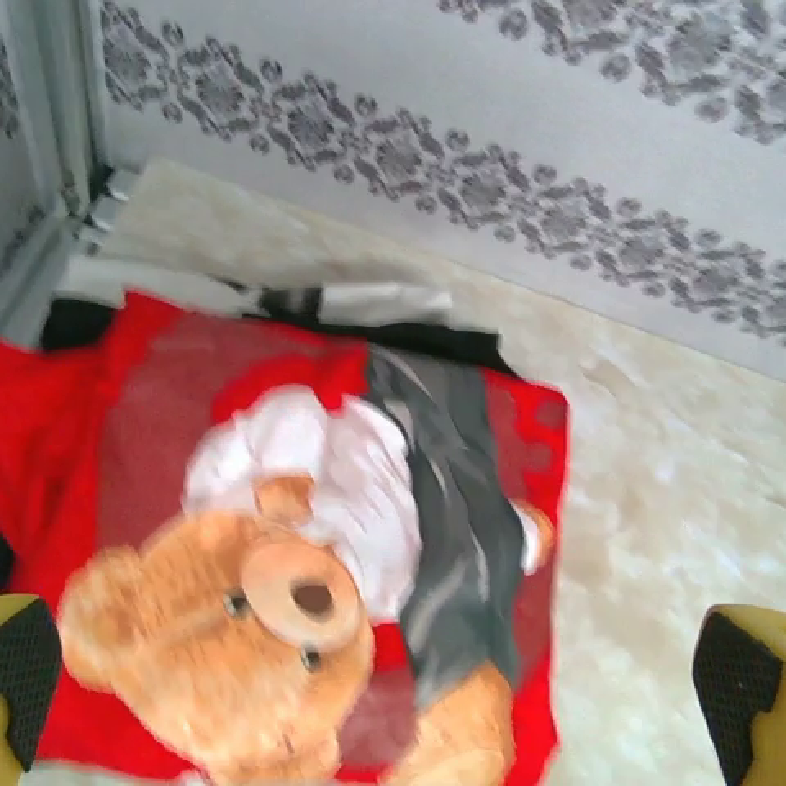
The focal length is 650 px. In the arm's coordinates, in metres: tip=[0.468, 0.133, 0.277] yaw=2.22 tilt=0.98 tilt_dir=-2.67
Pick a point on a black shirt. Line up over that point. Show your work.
Black shirt: pixel (462, 346)
Spot straight below the gripper: (246, 704)
Offset right in the image ≈ 0.103 m
Offset up in the image ≈ 0.187 m
Image right, in the arm's axes = (cos(yaw), sin(yaw)) = (cos(2.22), sin(2.22)) = (-0.605, 0.797)
Image up, in the arm's axes = (-sin(yaw), cos(yaw)) = (-0.797, -0.605)
Move = offset right × image right + offset up × image up = 0.103 × (-0.605, 0.797) + 0.187 × (-0.797, -0.605) = (-0.211, -0.031) m
Goal = tip + move = (0.468, 0.133) + (-0.211, -0.031) = (0.257, 0.102) m
Length of the move = √((-0.211)² + (-0.031)²) = 0.213 m
Lined up before the move (within 0.02 m)? 0.213 ≥ 0.02, so no
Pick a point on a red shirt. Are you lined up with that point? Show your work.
Red shirt: pixel (266, 541)
Spot straight below the gripper: (246, 704)
Offset right in the image ≈ 0.002 m
Offset up in the image ≈ 0.066 m
Image right, in the arm's axes = (cos(yaw), sin(yaw)) = (cos(2.22), sin(2.22)) = (-0.605, 0.797)
Image up, in the arm's axes = (-sin(yaw), cos(yaw)) = (-0.797, -0.605)
Move = offset right × image right + offset up × image up = 0.002 × (-0.605, 0.797) + 0.066 × (-0.797, -0.605) = (-0.054, -0.038) m
Goal = tip + move = (0.468, 0.133) + (-0.054, -0.038) = (0.414, 0.095) m
Length of the move = √((-0.054)² + (-0.038)²) = 0.066 m
Lined up (within 0.02 m)? 0.066 ≥ 0.02, so no
